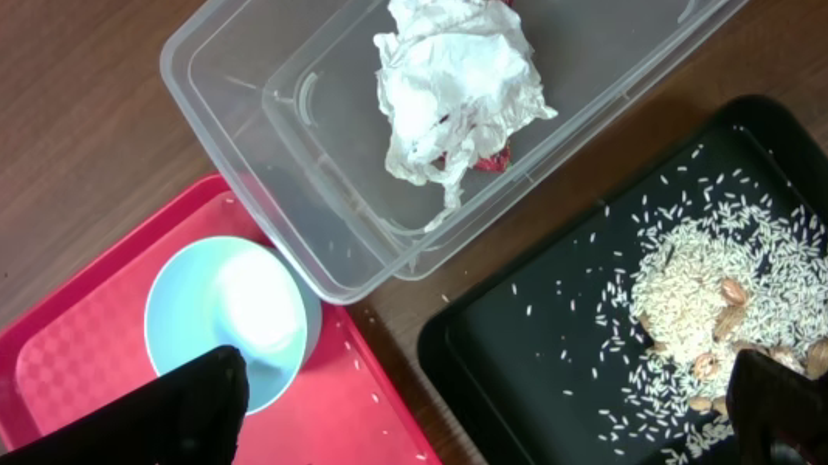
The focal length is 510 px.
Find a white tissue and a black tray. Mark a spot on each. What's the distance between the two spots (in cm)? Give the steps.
White tissue: pixel (458, 78), depth ≈ 31.2 cm
Black tray: pixel (496, 369), depth ≈ 35.0 cm
Difference in the image plane ≈ 19.6 cm
Depth difference = 35.0 - 31.2 = 3.8 cm
Total distance = sqrt(difference in the image plane^2 + depth difference^2) = sqrt(19.6^2 + 3.8^2) = 20.0 cm
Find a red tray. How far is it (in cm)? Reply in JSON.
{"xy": [73, 361], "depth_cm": 39.9}
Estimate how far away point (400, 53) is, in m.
0.31
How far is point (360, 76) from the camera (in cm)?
36.9
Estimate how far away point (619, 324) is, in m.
0.34
